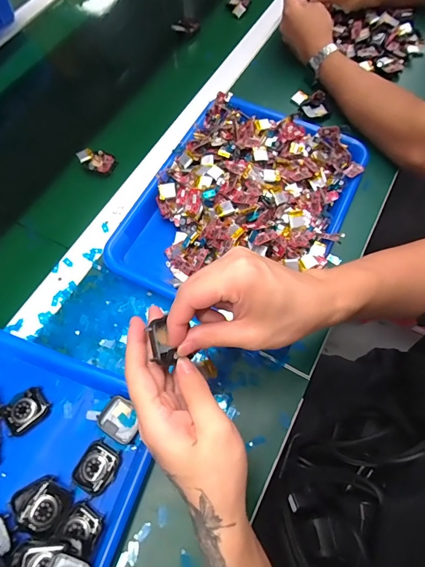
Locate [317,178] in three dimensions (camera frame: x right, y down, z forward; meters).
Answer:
(0.139, -0.138, 0.468)

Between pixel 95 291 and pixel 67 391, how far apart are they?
123 millimetres

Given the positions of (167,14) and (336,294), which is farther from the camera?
(167,14)

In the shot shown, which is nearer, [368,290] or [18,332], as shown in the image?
[368,290]

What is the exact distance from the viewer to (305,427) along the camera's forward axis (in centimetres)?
44.0

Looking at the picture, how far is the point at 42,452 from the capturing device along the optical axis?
36.5 centimetres

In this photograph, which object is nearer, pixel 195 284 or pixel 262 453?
pixel 195 284

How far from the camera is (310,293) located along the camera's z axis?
0.27 metres

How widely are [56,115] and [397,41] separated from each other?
699 millimetres

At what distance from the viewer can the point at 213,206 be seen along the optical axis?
0.43 meters

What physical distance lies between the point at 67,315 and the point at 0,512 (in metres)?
0.20

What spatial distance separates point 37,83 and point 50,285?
0.57 metres

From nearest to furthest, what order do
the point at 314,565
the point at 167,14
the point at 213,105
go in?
1. the point at 314,565
2. the point at 213,105
3. the point at 167,14

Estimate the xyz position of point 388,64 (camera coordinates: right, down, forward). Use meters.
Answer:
(0.293, -0.366, 0.591)

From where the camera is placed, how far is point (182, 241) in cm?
44.7

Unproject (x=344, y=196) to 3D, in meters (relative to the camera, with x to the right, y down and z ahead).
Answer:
(0.175, -0.116, 0.471)

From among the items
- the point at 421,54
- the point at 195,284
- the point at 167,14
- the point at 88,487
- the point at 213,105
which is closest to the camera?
the point at 195,284

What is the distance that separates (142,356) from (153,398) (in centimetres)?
3.3

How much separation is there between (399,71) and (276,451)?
2.034 ft

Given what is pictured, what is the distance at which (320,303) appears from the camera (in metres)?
0.27

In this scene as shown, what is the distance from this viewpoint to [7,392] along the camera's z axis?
38.6 centimetres

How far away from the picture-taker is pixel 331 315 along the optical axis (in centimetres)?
27.4

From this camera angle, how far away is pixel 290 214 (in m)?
0.44
